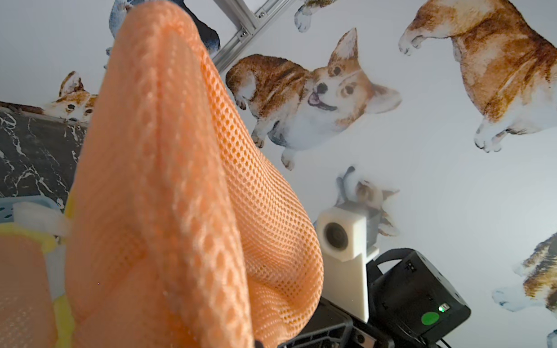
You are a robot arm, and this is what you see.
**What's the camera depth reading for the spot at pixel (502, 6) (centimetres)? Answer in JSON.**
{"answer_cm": 68.1}

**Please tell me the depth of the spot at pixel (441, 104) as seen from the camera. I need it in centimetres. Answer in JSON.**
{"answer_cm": 70.0}

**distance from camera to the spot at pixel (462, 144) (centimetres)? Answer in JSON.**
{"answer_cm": 68.8}

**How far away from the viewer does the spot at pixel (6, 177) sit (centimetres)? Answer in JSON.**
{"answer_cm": 41.3}

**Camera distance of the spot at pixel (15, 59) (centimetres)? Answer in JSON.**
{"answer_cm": 45.5}

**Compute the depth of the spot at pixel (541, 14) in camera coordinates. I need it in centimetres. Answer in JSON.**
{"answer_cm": 66.4}

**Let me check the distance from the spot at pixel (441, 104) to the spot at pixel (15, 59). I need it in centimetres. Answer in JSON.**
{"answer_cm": 81.8}

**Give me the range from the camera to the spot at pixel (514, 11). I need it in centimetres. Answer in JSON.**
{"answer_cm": 67.5}

